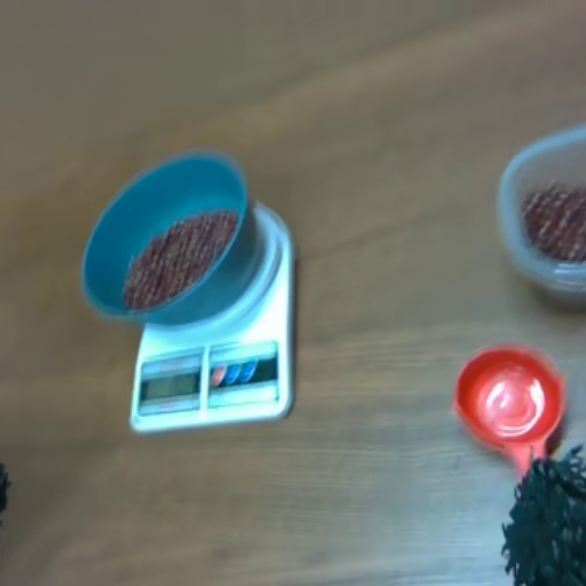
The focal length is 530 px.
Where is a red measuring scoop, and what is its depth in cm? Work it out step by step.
Location: (510, 396)
Opposite edges: (480, 440), (548, 358)
Size in pixels = sqrt((548 - 480)^2 + (440 - 358)^2) = 107 px
Physical size ≈ 6.6 cm
Depth = focal length * physical size / size in pixels = 530 * 6.6 / 107 = 32.7 cm
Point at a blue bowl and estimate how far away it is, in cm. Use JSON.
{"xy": [192, 186], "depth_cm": 51.1}
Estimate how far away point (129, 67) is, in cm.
67.1
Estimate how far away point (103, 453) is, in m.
0.49
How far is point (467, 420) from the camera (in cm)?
33.3
